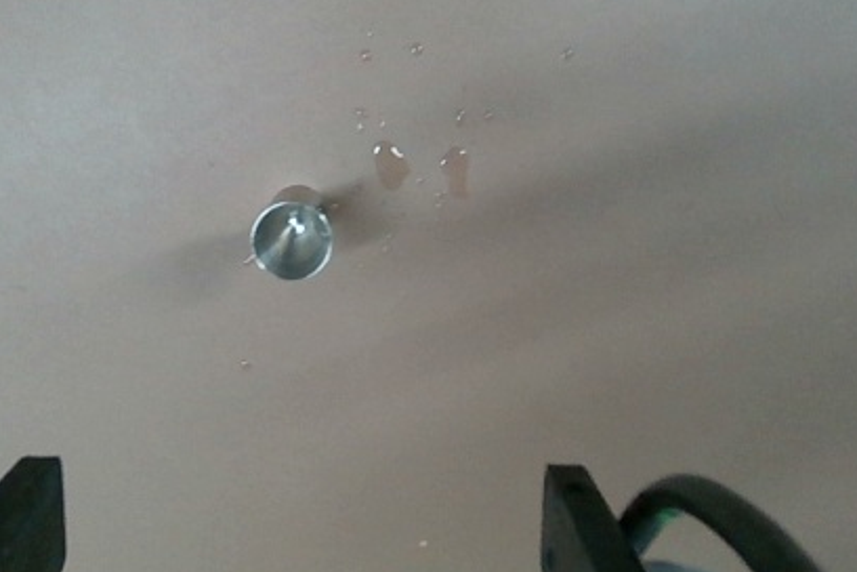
<question>lateral/vertical alignment correction for the jigger near [290, 238]
Report lengths in m.</question>
<answer>0.030m left, then 0.006m up</answer>
<question>if the hand moves 0.18m straight ahead, does it still fall short of the jigger near [290, 238]
Reply YES or NO.</question>
<answer>YES</answer>
